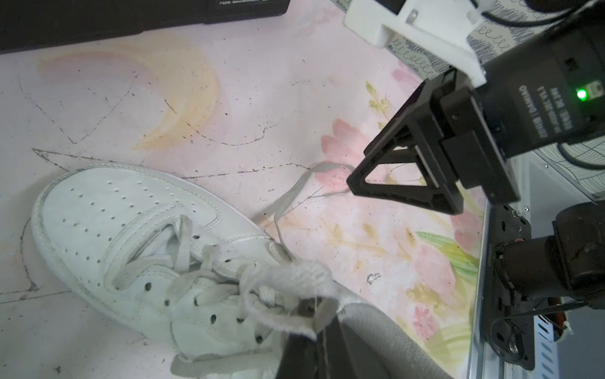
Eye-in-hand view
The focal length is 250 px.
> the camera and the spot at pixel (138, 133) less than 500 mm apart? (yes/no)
Yes
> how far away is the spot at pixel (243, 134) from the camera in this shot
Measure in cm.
About 27.1 cm from the camera.
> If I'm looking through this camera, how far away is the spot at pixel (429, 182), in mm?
Looks like 160 mm.
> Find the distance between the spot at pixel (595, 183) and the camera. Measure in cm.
Maybe 48.2 cm.
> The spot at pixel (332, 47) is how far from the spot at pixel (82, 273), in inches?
They're about 15.1 in apart.
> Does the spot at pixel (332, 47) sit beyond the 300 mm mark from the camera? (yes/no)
Yes
